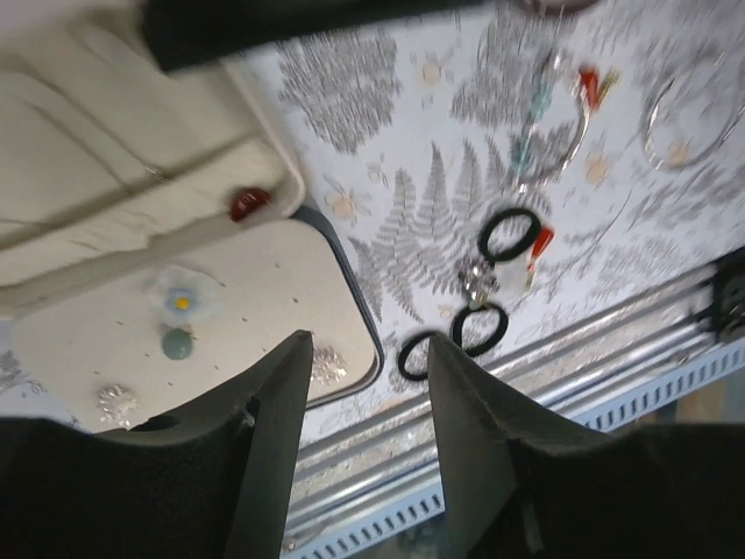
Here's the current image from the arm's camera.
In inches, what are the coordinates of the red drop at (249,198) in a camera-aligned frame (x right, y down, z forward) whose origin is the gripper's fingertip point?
(-2.0, -2.2, 1.7)
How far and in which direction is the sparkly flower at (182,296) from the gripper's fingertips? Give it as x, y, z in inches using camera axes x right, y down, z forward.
(-3.3, -0.5, 2.3)
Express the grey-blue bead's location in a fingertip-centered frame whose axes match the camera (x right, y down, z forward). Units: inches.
(-3.6, 0.4, 2.6)
